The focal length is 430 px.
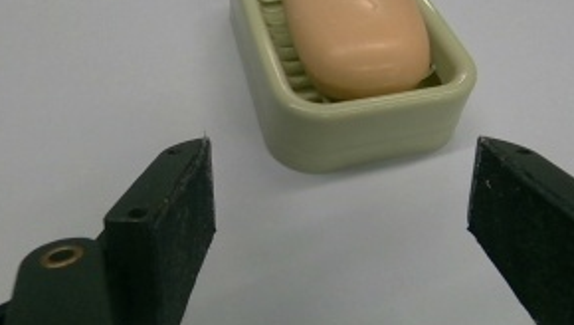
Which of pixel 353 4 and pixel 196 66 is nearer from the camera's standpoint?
pixel 353 4

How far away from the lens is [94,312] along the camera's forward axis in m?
0.056

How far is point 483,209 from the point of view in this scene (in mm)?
92

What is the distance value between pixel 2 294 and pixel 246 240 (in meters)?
0.080

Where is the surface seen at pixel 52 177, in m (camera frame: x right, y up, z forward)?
(-0.091, -0.006, 0.168)

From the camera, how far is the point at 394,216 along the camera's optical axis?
161 mm

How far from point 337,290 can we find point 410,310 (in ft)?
0.081

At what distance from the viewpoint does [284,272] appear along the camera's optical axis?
14.9cm

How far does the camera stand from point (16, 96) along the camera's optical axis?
19.1cm

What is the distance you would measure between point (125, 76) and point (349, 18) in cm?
10.7

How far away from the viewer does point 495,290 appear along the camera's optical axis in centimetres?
14.6

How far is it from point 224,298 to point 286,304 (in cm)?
2.0

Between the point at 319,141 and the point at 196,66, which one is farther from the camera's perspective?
the point at 196,66

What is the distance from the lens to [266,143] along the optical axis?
6.98 inches

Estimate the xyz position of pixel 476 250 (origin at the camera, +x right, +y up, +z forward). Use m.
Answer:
(0.068, -0.032, 0.154)

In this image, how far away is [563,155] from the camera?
180 mm

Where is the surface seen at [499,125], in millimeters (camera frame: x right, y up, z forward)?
(95, 16, 189)

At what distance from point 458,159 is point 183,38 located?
0.473ft

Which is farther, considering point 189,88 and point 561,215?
point 189,88

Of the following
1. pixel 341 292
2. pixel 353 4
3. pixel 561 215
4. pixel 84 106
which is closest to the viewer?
pixel 561 215

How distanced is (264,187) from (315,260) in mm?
35

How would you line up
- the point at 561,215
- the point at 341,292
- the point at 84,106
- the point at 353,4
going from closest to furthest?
the point at 561,215
the point at 341,292
the point at 353,4
the point at 84,106

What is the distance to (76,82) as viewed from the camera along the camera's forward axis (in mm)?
197
